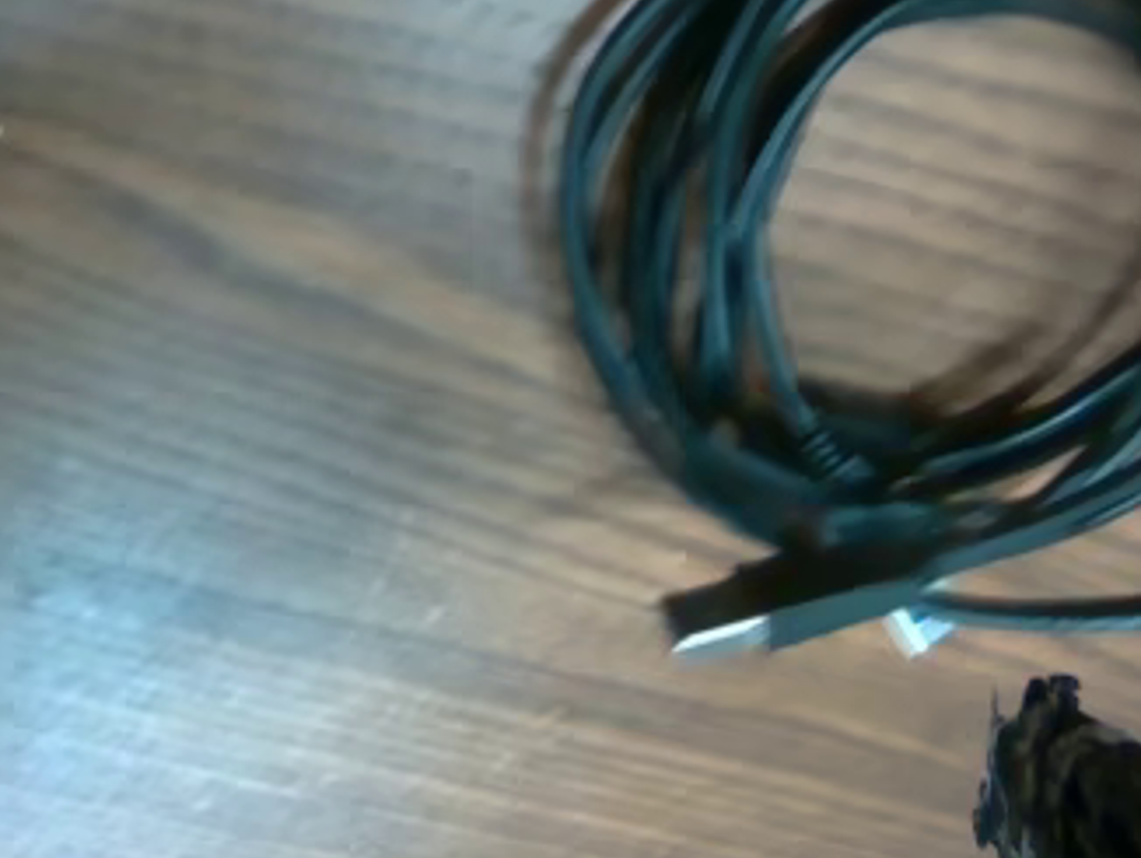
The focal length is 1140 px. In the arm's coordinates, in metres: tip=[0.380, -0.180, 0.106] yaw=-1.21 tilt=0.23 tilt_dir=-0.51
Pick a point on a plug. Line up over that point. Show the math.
Plug: pixel (778, 621)
Spot straight below the gripper: (346, 353)
Gap right in the image: about 0.058 m
Gap up in the image: about -0.026 m
Image right, in the arm's axes = (cos(yaw), sin(yaw)) = (cos(-1.21), sin(-1.21)) = (0.353, -0.936)
Image up, in the arm's axes = (-sin(yaw), cos(yaw)) = (0.936, 0.353)
Move = gap right * image right + gap up * image up = 0.058 * (0.353, -0.936) + (-0.026) * (0.936, 0.353) = (-0.004, -0.063) m
New position = tip + move = (0.380, -0.180) + (-0.004, -0.063) = (0.376, -0.243) m
Distance to move = sqrt((-0.004)^2 + (-0.063)^2) = 0.063 m
Already lined up (within 0.02 m)? 0.063 >= 0.02, so no
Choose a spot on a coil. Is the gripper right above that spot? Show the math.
Coil: pixel (666, 295)
Spot straight below the gripper: (346, 353)
Gap right in the image: about 0.057 m
Gap up in the image: about 0.009 m
Image right, in the arm's axes = (cos(yaw), sin(yaw)) = (cos(-1.21), sin(-1.21)) = (0.353, -0.936)
Image up, in the arm's axes = (-sin(yaw), cos(yaw)) = (0.936, 0.353)
Move = gap right * image right + gap up * image up = 0.057 * (0.353, -0.936) + 0.009 * (0.936, 0.353) = (0.029, -0.050) m
New position = tip + move = (0.380, -0.180) + (0.029, -0.050) = (0.409, -0.230) m
Distance to move = sqrt(0.029^2 + (-0.050)^2) = 0.058 m
Lined up (within 0.02 m)? 0.058 >= 0.02, so no
